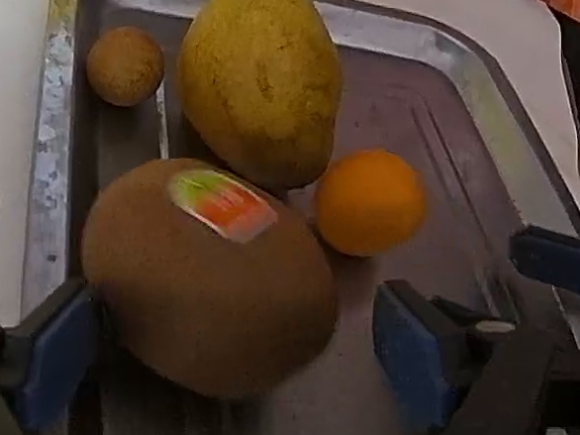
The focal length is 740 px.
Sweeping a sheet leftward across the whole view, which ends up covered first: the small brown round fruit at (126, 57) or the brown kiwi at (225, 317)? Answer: the brown kiwi
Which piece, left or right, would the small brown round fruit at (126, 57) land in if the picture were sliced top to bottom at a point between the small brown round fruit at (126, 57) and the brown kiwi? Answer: left
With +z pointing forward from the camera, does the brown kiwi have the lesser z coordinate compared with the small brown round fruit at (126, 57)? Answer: yes
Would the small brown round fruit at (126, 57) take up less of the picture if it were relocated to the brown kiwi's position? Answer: no
